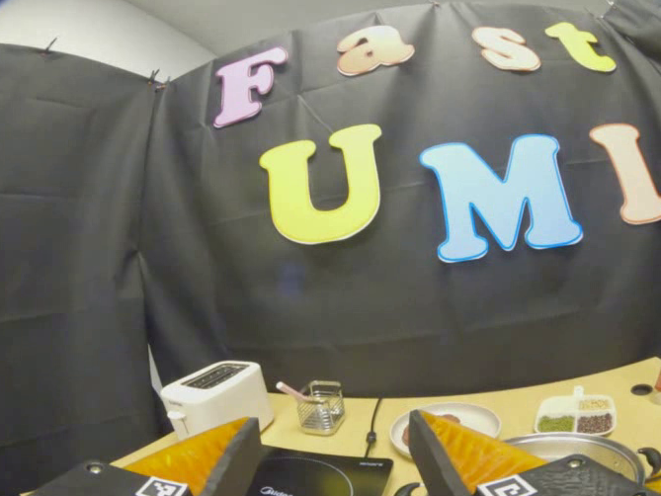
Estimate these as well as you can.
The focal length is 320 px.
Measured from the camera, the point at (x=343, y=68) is 86 cm away.
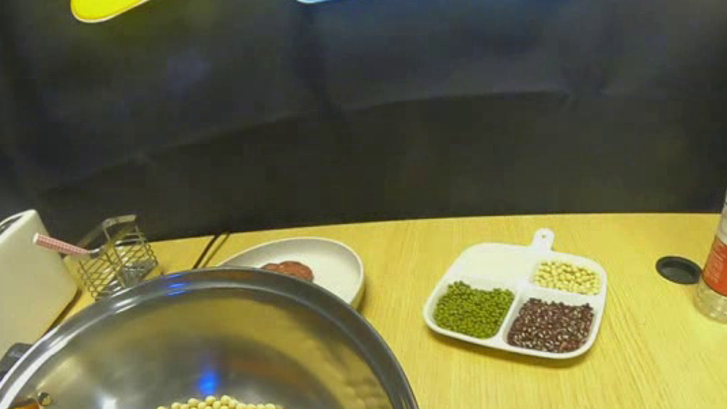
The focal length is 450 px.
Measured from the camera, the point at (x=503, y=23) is 48 cm away.
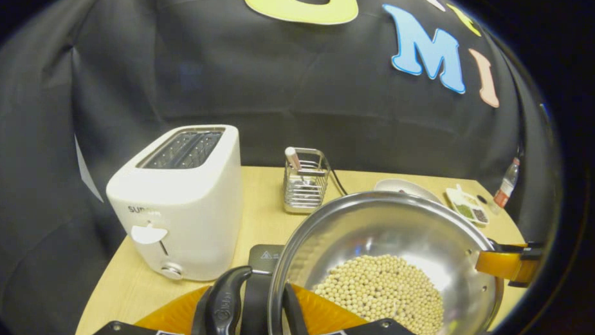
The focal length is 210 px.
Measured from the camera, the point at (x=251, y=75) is 45 cm away.
